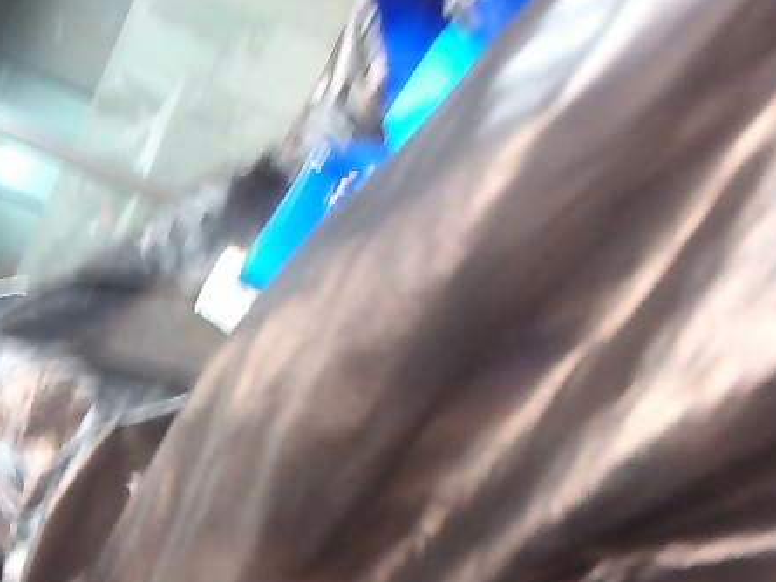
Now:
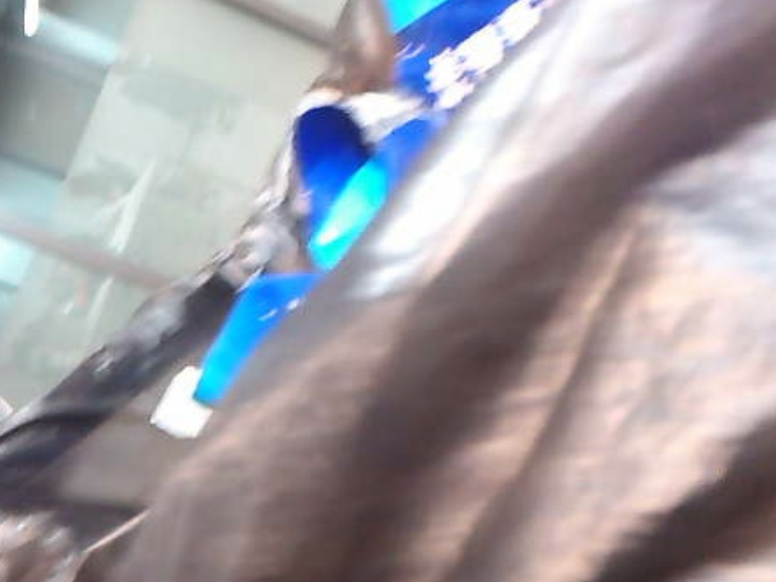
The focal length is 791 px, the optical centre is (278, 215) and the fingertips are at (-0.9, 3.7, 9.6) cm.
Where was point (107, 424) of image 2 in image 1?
[147, 298]
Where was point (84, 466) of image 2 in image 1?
[123, 331]
